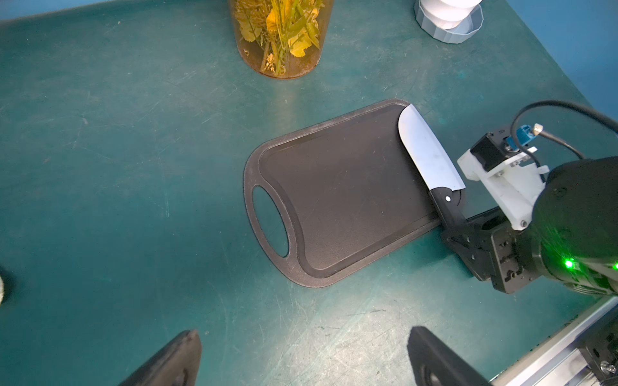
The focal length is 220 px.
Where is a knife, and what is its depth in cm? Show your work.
Pixel: (426, 150)
Endpoints: (419, 172), (449, 157)
Span in the image = √((449 - 419)² + (172 - 157)²) = 34 px
Actual span ≈ 5.3 cm
Depth = focal length · actual span / span in the image = 220 · 5.3 / 34 = 34.3 cm
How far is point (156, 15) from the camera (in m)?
0.342
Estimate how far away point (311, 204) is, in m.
0.293
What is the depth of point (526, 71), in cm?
41.6
